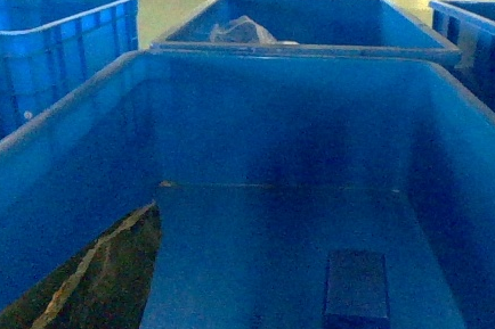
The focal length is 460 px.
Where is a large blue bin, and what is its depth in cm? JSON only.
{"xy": [375, 36], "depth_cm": 95.4}
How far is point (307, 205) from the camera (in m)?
0.50
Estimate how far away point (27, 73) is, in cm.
57.3
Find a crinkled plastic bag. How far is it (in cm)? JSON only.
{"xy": [242, 31], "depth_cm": 73.9}
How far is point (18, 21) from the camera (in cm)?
94.0
